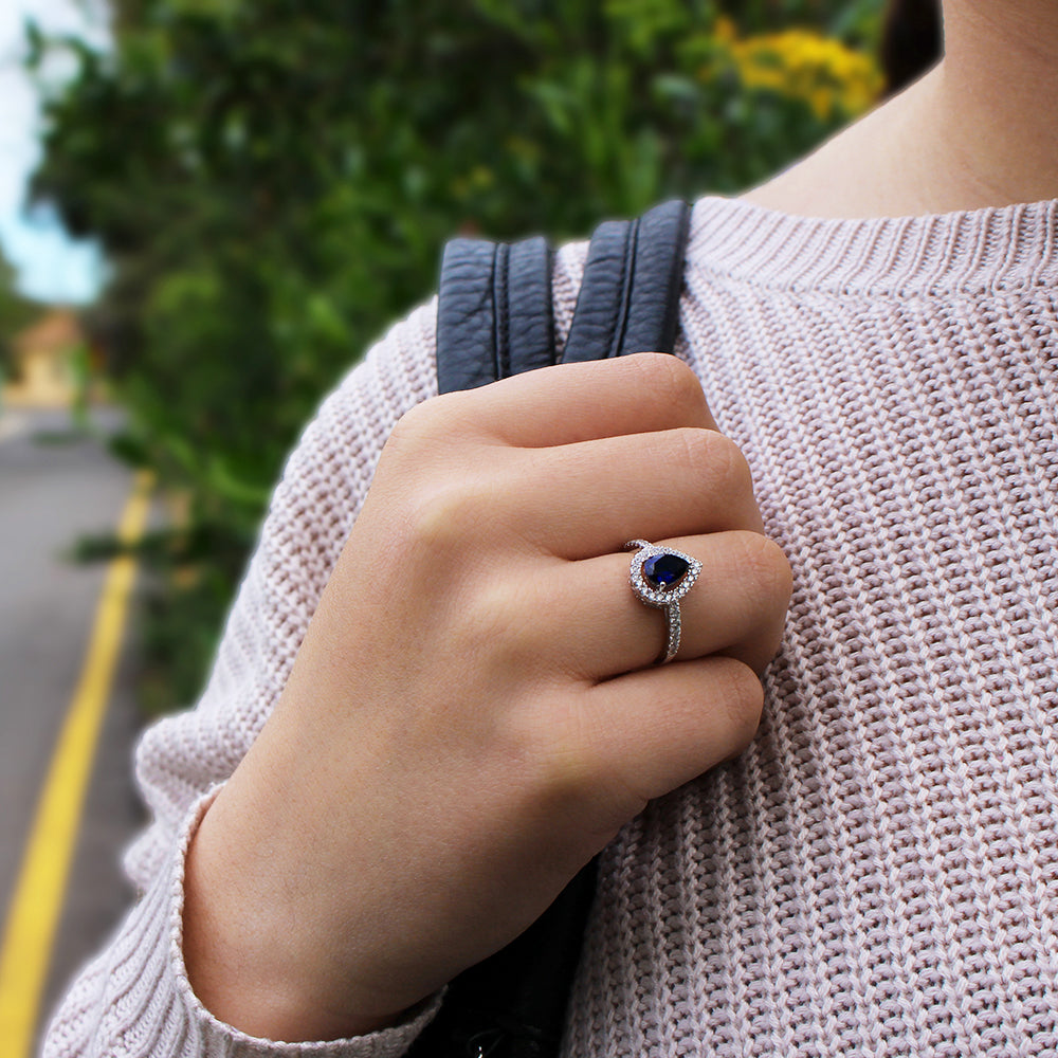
Tell me the distance from the viewpoint to the ring @ (662, 584). Report lengths in mm. 234
